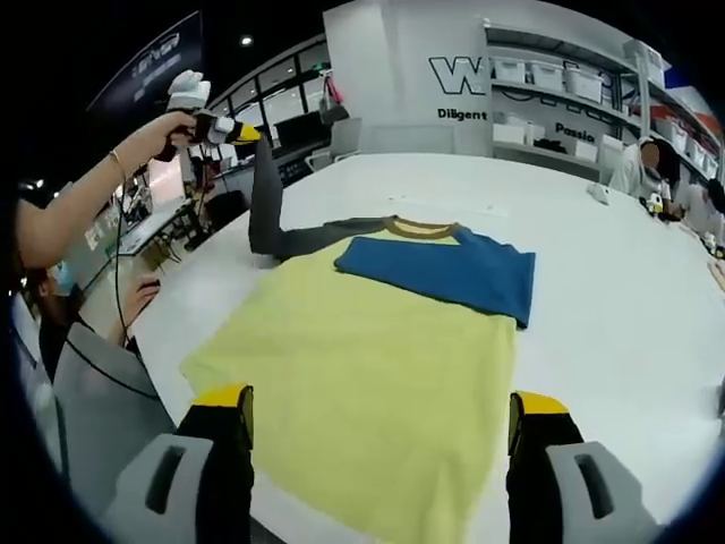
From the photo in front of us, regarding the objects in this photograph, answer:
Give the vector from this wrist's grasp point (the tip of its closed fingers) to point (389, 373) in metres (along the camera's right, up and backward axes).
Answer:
(0.002, -0.028, -0.082)

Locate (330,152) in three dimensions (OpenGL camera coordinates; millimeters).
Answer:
(-459, 1347, -2161)

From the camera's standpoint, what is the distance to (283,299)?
0.309 metres

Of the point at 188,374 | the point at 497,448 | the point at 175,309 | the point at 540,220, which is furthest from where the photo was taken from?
the point at 540,220

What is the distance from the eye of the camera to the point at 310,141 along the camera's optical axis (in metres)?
2.412

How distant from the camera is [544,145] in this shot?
1.356 m

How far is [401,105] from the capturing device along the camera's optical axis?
202.1 cm

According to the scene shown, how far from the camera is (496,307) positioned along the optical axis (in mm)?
239

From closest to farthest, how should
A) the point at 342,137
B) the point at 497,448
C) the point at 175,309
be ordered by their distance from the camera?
the point at 497,448, the point at 175,309, the point at 342,137

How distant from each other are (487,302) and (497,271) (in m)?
0.061

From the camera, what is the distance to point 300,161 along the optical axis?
2116 mm

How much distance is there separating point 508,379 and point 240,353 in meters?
0.291

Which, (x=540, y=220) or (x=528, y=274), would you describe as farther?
(x=540, y=220)

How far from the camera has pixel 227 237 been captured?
0.545 metres

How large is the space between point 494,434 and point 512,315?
0.129m

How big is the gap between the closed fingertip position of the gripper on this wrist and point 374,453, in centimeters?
8.4

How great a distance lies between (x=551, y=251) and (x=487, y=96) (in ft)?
5.947

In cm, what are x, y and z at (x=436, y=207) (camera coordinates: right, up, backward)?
(12.8, 15.7, -46.8)

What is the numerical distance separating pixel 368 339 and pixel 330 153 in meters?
2.416

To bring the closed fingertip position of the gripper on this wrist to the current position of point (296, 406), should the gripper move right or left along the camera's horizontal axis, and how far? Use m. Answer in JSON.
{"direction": "left", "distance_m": 0.085}

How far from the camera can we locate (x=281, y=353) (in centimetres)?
24.2

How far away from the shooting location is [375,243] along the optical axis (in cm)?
38.0

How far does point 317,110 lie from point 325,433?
11.551ft

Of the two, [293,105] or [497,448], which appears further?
[293,105]

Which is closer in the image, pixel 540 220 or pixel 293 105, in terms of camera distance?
pixel 540 220

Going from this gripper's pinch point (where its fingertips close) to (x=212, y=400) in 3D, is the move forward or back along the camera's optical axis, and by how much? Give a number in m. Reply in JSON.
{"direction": "back", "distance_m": 0.052}

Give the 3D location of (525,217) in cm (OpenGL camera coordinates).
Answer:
(30.6, 13.6, -40.6)
